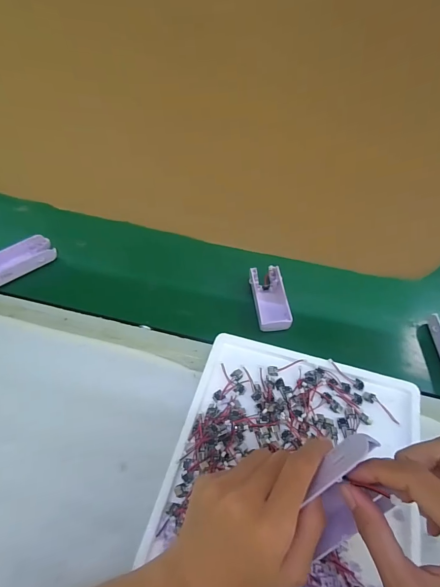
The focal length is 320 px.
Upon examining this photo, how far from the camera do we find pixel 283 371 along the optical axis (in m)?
0.39

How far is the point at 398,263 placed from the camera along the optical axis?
539mm

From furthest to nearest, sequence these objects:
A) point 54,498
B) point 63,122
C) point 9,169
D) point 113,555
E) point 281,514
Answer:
point 63,122 → point 9,169 → point 54,498 → point 113,555 → point 281,514

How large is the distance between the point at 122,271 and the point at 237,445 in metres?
0.40

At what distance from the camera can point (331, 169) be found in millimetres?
602

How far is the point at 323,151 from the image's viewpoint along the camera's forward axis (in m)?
0.60

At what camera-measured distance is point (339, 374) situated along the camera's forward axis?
37.9 centimetres

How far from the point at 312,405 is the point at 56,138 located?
546 mm

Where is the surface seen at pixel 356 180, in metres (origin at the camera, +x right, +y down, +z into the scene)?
(0.240, -0.193, 0.578)

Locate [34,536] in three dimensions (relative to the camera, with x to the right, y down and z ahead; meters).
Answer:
(-0.189, 0.248, 0.308)

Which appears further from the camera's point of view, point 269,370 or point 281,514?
point 269,370

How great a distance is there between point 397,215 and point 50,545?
2.096 ft

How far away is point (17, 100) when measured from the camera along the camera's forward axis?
1.584 feet

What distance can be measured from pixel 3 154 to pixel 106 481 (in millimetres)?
459

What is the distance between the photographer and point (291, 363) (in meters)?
0.39

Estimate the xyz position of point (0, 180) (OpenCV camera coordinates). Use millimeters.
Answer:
(-308, -154, 477)

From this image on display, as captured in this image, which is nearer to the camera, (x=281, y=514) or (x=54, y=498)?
(x=281, y=514)

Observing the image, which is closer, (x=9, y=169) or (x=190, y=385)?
(x=190, y=385)

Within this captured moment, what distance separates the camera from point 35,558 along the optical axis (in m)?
0.30

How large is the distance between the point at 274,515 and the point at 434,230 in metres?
0.48

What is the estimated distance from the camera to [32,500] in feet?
1.08

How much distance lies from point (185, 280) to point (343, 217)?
323 mm

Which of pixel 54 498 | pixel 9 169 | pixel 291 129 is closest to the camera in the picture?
pixel 54 498
